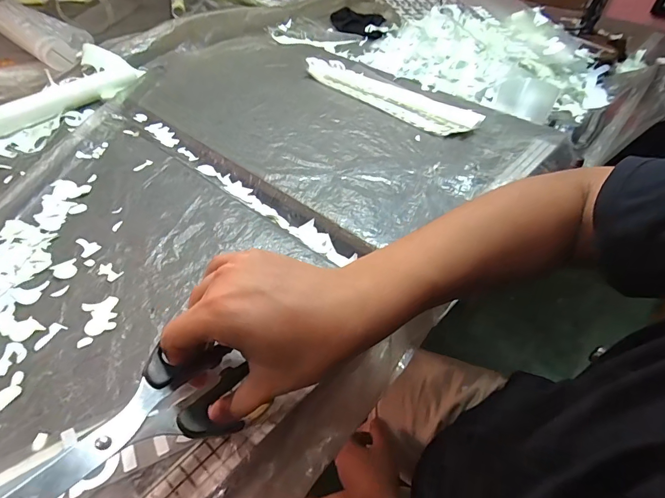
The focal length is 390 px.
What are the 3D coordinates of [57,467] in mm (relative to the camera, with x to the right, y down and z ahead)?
(-125, 100, 172)

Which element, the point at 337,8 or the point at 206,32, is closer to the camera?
the point at 206,32

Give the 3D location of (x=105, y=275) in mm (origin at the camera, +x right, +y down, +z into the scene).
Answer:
(-208, 24, 349)

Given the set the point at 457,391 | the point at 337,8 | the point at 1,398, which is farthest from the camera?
the point at 337,8

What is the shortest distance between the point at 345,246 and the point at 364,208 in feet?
0.18

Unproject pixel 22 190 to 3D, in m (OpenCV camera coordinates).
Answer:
(-0.339, -0.064, 0.414)

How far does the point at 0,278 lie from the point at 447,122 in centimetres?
59.3

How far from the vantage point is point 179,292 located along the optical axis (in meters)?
0.34

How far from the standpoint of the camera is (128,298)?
0.33 meters

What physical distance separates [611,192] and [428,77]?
55.6 cm

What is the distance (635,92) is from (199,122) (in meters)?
0.76

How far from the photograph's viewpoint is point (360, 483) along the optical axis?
0.50m

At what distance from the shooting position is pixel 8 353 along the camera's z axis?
287mm

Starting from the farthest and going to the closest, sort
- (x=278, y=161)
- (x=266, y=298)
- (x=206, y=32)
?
(x=206, y=32)
(x=278, y=161)
(x=266, y=298)

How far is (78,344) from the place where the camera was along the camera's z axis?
29.9 cm

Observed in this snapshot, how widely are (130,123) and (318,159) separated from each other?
0.29 m

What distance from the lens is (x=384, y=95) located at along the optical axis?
26.48 inches

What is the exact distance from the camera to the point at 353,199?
46.1cm

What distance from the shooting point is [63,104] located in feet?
1.81

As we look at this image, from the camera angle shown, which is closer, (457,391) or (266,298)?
(266,298)

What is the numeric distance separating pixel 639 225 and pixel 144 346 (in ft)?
1.22

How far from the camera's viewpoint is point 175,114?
1.930 ft
